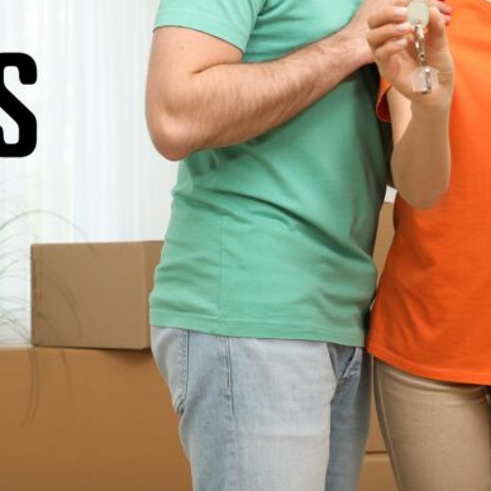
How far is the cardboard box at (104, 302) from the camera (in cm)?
295.9
